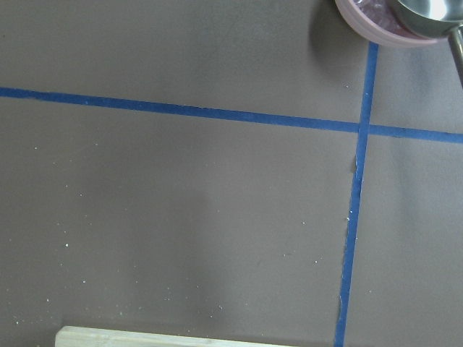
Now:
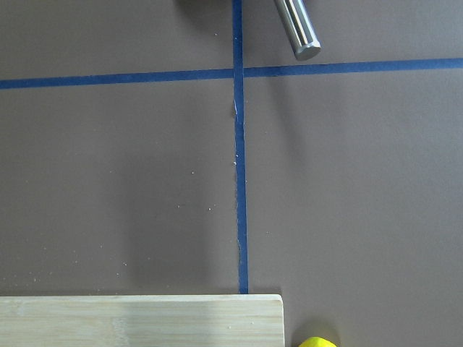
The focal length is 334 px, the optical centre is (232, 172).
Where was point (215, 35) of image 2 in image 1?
[345, 87]
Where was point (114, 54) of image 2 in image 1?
[238, 90]
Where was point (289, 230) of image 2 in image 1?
[392, 291]
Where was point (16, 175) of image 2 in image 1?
[114, 201]
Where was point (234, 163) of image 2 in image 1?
[347, 219]
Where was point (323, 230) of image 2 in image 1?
[424, 295]
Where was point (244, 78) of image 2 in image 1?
[369, 135]
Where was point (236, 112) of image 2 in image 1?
[357, 168]
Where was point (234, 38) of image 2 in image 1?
[364, 93]
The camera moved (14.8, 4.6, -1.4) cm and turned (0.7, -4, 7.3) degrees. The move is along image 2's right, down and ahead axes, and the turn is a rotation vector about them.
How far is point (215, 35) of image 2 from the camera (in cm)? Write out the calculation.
Same point in image 1: (345, 87)
Lens distortion: small
Corrected for the turn = (345, 87) rotated by (-0.7, 4, -7.3) degrees = (359, 74)
Parallax in x = 359 − 215 = 144 px
Pixels from centre = 359 − 232 = 127 px
Depth = (focal length × move right − pixels from centre × move ahead) / parallax = (334 × 14.8 − 127 × (-1.4)) / 144 = (4943.2 − (-177.8)) / 144 = 5121 / 144 = 35.6 cm
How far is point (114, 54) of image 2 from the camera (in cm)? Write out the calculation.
Same point in image 1: (238, 90)
Lens distortion: small
Corrected for the turn = (238, 90) rotated by (-0.7, 4, -7.3) degrees = (251, 93)
Parallax in x = 251 − 114 = 137 px
Pixels from centre = 251 − 232 = 19 px
Depth = (focal length × move right − pixels from centre × move ahead) / parallax = (334 × 14.8 − 19 × (-1.4)) / 137 = (4943.2 − (-26.6)) / 137 = 4969.8 / 137 = 36.3 cm
